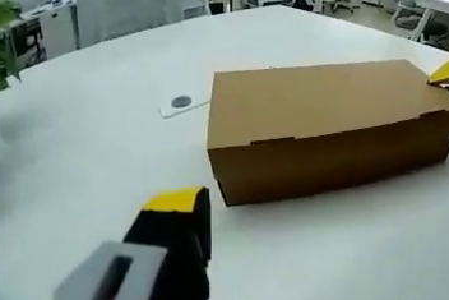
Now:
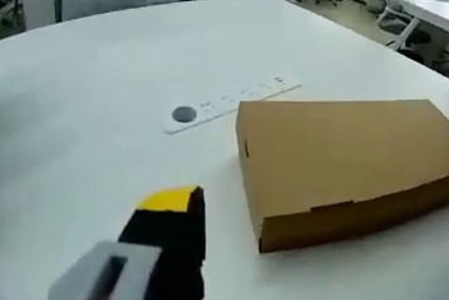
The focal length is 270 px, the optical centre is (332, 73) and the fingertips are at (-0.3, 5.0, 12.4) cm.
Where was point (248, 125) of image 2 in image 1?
[217, 87]
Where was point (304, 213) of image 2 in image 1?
[245, 147]
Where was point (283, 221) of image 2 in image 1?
[231, 157]
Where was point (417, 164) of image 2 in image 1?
[380, 108]
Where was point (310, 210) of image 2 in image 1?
[250, 143]
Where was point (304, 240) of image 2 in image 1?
[270, 192]
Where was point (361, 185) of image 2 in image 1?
[316, 127]
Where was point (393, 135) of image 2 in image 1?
[358, 87]
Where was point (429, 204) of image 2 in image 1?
[413, 159]
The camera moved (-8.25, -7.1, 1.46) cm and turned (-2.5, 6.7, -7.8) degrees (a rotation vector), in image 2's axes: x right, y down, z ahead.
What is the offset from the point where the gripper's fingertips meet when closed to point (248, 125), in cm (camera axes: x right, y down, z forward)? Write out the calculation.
Same point in image 1: (217, 87)
Lens distortion: too large to triangulate
Depth: about 26.9 cm
Right of the camera: about -8.9 cm
Down from the camera: about 5.5 cm
Offset = (right, down, depth) - fingertips = (-8.9, 5.5, 26.9) - (-0.3, 5.0, 12.4) = (-8.6, 0.5, 14.5) cm
Would the fingertips close on that exact spot? no
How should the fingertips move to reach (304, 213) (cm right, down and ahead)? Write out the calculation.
Same point in image 1: (245, 147)
Lens distortion: noticeable, but triangulation still works here
Corrected for the turn = (245, 147) rotated by (2.5, -6.7, 7.8) degrees = (201, 123)
Parallax in x = 201 - 304 = -103 px
Pixels from centre = 201 - 332 = -131 px
Depth = (focal length * move right - pixels from centre * move ahead) / parallax = (270 * (-8.25) - (-131) * 1.46) / (-103) = (-2227.5 - (-191.26)) / (-103) = -2036.24 / (-103) = 19.8 cm
Right of the camera: about -2.3 cm
Down from the camera: about 11.5 cm
Offset = (right, down, depth) - fingertips = (-2.3, 11.5, 19.8) - (-0.3, 5.0, 12.4) = (-2.0, 6.5, 7.4) cm
Would the fingertips close on that exact spot? no
